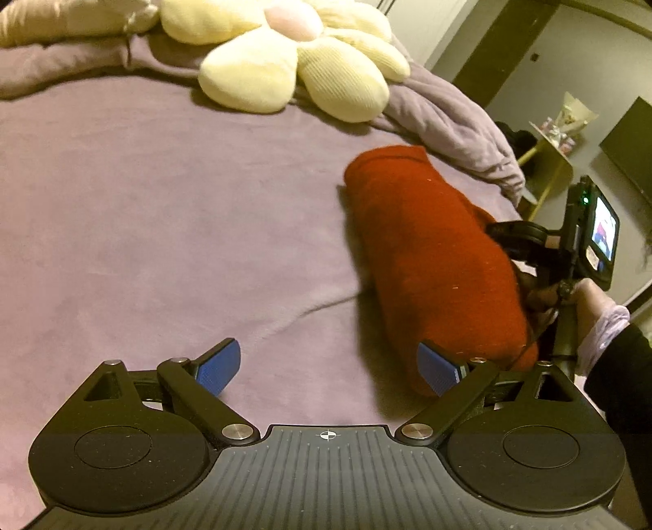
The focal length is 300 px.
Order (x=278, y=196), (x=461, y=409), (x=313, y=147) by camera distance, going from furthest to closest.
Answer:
(x=313, y=147)
(x=278, y=196)
(x=461, y=409)

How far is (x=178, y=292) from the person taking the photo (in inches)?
8.38

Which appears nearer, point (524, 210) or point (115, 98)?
point (115, 98)

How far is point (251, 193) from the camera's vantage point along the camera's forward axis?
1.025ft

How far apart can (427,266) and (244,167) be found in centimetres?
23.6

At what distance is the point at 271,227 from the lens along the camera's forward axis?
293 mm

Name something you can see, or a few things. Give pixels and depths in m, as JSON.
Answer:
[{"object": "red knitted garment", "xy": [431, 253], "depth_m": 0.230}, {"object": "bed", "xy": [142, 212], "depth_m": 0.242}]

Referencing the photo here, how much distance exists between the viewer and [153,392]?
84 mm

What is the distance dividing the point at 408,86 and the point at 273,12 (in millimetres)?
341

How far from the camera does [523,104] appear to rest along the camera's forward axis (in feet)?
6.555

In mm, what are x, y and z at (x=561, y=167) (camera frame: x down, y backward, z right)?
(-706, -1547, 1651)

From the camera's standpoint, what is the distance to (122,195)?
0.243 metres

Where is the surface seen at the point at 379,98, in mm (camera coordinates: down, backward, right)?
(-300, -472, 99)

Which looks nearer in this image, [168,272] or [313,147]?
[168,272]

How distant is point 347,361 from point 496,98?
3.232m

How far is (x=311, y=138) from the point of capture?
438 mm

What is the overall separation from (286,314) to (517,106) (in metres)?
2.973

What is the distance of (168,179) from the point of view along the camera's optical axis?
279 mm
